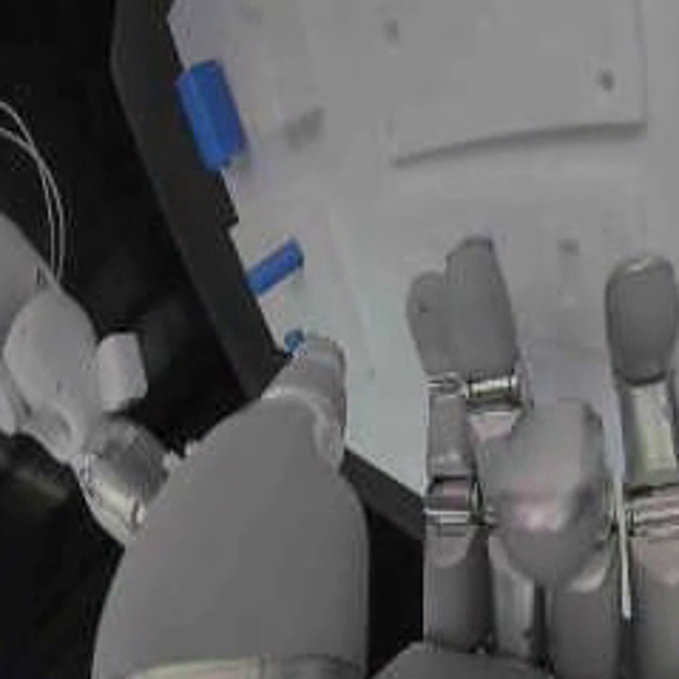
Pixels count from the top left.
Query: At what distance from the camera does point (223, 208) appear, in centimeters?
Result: 36.4 cm
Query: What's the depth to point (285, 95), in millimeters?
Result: 187 mm
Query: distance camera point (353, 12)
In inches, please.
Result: 5.8 in
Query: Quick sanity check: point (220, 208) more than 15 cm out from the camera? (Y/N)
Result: Y
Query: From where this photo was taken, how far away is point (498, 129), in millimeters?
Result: 121 mm
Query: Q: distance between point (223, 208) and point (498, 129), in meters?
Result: 0.295 m
